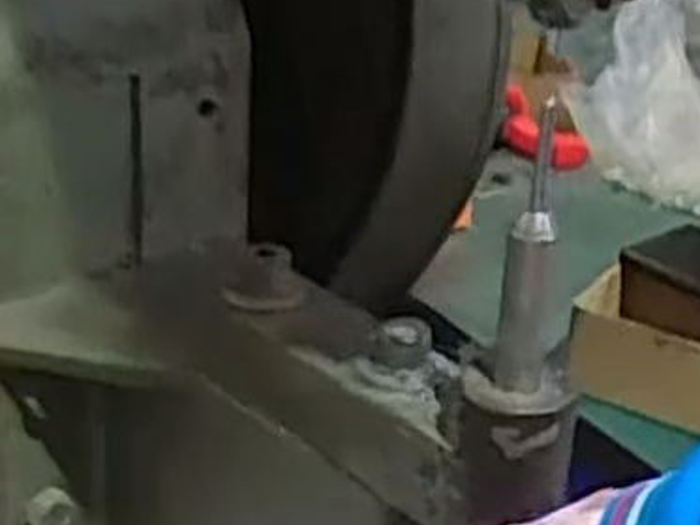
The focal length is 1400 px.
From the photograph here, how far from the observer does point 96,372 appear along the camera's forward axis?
1.827 feet

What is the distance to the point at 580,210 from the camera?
1.180 meters

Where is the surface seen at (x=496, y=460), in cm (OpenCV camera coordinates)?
(4.6, 6.1, 43.4)

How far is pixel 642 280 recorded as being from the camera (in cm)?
80.1

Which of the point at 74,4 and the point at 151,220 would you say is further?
the point at 151,220

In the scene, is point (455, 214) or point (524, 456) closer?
point (524, 456)

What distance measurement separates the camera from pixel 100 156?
60.0cm

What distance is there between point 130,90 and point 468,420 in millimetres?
237

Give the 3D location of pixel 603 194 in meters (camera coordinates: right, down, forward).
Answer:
(0.214, -0.058, 1.182)

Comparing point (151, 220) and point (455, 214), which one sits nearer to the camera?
point (151, 220)

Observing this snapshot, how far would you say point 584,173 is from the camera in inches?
45.93

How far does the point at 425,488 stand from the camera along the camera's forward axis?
0.457 meters

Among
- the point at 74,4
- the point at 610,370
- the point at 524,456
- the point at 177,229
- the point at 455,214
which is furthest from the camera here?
the point at 455,214

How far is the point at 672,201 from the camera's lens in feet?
3.562

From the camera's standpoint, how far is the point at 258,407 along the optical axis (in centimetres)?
52.8

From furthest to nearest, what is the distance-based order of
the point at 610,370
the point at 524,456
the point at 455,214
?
the point at 455,214 > the point at 610,370 > the point at 524,456

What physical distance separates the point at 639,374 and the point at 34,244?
0.346m

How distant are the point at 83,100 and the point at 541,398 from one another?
0.248 metres

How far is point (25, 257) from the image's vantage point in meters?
0.580

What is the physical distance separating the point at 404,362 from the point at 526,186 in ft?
2.472

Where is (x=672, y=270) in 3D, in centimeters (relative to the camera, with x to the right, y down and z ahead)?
(18.8, 0.5, 81.2)

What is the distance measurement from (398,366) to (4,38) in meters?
0.196

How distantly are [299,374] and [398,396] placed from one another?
4.3cm
